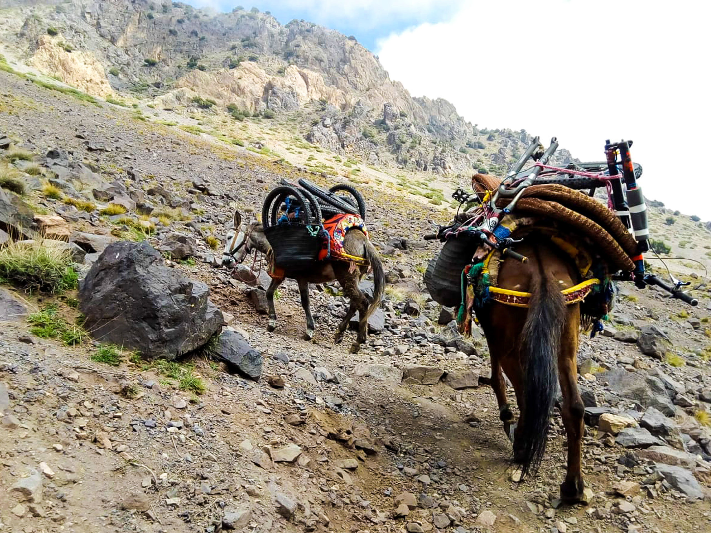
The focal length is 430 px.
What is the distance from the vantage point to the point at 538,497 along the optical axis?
11.5 feet

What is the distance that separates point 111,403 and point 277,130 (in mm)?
57912

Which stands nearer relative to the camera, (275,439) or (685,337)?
(275,439)

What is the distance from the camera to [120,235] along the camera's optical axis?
7488 millimetres

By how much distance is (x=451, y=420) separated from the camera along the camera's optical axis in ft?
15.7

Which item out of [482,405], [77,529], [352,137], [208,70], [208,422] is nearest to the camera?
[77,529]

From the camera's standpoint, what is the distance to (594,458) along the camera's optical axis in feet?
12.9

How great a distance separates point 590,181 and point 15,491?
4.67 meters

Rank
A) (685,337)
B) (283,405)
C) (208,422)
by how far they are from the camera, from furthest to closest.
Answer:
(685,337)
(283,405)
(208,422)

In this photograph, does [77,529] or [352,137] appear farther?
[352,137]

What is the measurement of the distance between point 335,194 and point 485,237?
13.8ft

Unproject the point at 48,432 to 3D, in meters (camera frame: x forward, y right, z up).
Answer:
(2.56, -1.84, -1.00)

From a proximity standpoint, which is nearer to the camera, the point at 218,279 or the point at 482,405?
the point at 482,405

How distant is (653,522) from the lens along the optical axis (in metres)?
3.21

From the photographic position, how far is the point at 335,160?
46.6 metres

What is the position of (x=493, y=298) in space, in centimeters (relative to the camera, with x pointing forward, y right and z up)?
(349, 113, -26)

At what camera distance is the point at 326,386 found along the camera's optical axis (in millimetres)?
4910

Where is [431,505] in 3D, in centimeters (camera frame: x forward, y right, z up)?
(331, 59, -185)

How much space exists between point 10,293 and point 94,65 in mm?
59507

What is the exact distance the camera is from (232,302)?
704cm

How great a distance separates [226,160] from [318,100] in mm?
60076

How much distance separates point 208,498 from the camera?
2557 millimetres

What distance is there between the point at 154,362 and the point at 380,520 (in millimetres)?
2230
